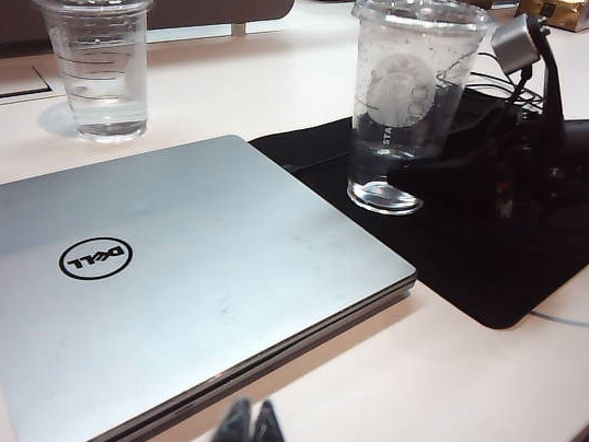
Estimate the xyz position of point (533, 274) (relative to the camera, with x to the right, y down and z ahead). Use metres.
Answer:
(0.168, 0.037, 0.347)

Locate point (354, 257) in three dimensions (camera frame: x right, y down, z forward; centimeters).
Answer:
(3.8, 2.4, 31.8)

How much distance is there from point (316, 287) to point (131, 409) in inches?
4.72

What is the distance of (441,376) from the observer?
27.0 cm

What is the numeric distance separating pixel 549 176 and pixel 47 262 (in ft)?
1.039

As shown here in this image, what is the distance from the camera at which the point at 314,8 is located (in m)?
1.026

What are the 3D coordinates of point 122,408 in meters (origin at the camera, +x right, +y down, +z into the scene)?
(-0.076, 0.082, 0.221)

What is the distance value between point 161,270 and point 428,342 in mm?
163

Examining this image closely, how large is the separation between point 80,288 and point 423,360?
0.195m

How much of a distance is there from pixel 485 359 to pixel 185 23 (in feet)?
2.151

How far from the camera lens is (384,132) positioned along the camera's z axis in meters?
0.348

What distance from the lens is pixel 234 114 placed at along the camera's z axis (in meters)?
0.545

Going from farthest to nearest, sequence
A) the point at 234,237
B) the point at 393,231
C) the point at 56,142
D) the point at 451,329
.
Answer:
the point at 56,142, the point at 393,231, the point at 234,237, the point at 451,329

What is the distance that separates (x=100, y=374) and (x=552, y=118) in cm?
30.0

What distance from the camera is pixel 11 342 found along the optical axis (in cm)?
24.5

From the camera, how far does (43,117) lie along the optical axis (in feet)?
1.651

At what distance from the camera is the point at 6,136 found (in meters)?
0.466

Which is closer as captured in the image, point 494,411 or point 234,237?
point 494,411

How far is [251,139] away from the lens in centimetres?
49.8

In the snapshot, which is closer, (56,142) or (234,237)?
(234,237)

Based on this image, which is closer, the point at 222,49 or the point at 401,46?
the point at 401,46

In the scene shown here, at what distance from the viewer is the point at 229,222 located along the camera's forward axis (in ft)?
1.121

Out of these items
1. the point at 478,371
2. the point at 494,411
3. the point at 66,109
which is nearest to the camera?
the point at 494,411
